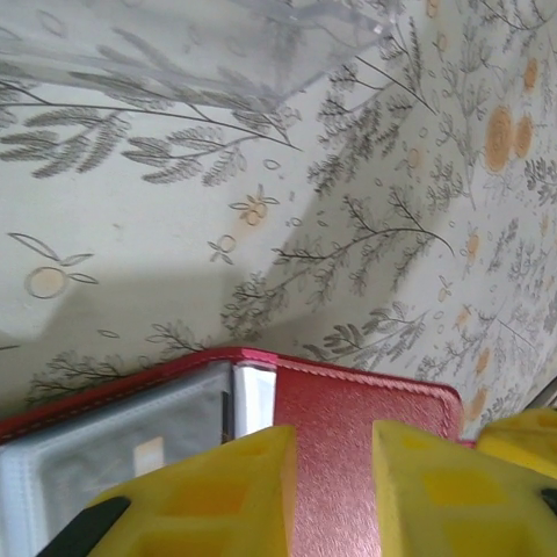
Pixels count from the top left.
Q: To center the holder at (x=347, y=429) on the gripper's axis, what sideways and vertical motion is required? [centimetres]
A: Right 0.4 centimetres / down 2.8 centimetres
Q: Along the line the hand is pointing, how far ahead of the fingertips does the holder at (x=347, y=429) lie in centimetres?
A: Approx. 3.3 centimetres
